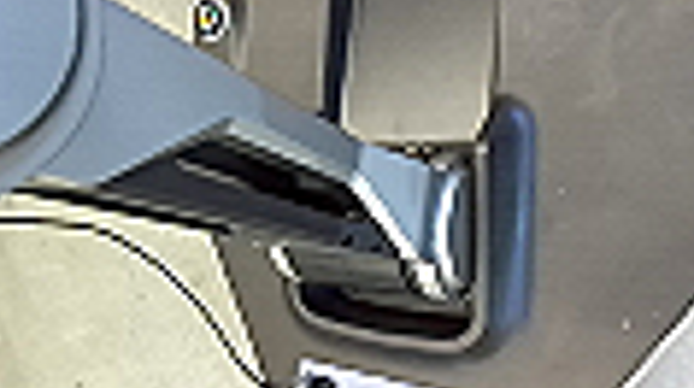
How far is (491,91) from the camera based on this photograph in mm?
480

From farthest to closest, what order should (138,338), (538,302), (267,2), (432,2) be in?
(138,338) → (267,2) → (432,2) → (538,302)

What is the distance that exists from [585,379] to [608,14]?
288 millimetres

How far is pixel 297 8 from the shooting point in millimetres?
614

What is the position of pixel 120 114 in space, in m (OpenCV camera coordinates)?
(-0.076, -0.027, 0.182)

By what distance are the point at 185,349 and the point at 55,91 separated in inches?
47.25

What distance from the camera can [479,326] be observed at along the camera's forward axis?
0.431 meters

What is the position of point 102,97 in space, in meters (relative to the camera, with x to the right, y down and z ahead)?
(-0.079, -0.031, 0.175)

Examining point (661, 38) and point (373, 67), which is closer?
point (661, 38)

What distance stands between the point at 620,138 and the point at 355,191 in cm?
21.6

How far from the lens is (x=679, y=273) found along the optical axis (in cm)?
37.6

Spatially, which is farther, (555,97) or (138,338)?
(138,338)

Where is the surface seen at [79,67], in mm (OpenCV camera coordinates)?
(-81, -39, 165)

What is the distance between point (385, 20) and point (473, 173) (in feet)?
0.798

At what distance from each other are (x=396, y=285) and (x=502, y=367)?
0.113 m

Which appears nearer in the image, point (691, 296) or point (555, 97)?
point (691, 296)

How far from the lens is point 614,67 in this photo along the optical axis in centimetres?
41.2

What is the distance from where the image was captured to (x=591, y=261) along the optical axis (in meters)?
0.410

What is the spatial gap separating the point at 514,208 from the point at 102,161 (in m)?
0.337

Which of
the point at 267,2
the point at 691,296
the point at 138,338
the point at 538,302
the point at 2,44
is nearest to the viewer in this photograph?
the point at 2,44

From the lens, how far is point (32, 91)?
0.153 meters

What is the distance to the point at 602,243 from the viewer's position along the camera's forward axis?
0.406 m

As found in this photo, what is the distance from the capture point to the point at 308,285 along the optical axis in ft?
1.890
